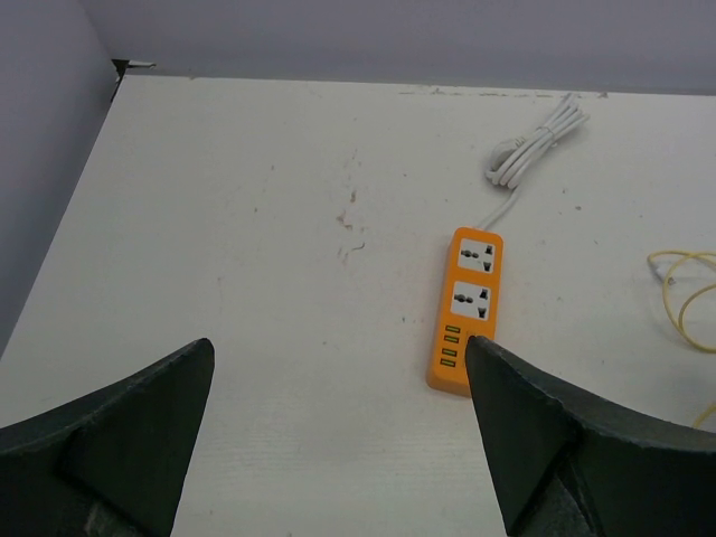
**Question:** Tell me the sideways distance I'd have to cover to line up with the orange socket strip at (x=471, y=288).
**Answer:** 10.6 cm to the right

